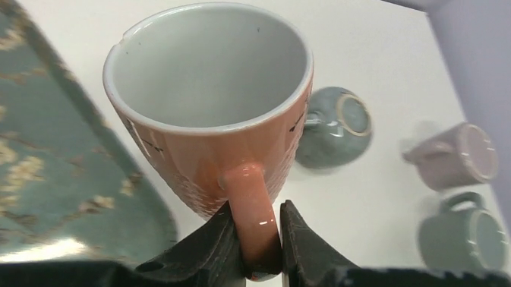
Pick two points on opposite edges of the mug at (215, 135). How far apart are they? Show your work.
Physical span ≈ 6.5 cm
Opposite edges: (122, 120), (295, 149)
Span in pixels = sqrt((295 - 122)^2 + (149 - 120)^2) = 175 px
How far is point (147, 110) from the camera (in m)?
0.14
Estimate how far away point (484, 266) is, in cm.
43.1
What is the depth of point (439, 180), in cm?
53.3
